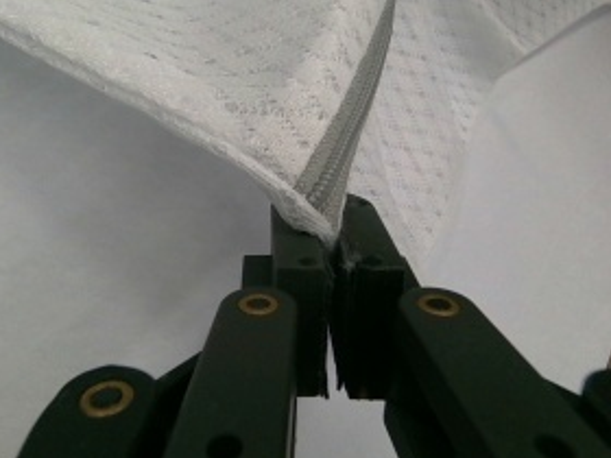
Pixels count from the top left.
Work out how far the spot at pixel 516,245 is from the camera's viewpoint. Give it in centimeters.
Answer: 16.8
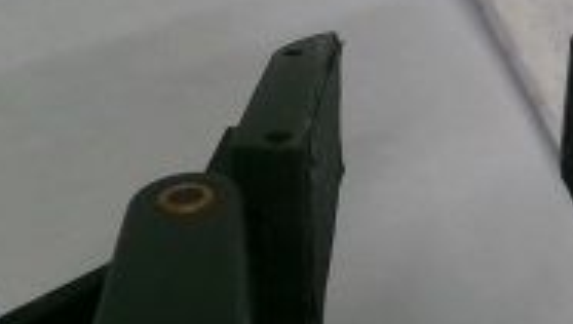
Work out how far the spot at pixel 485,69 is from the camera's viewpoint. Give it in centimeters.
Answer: 14.6
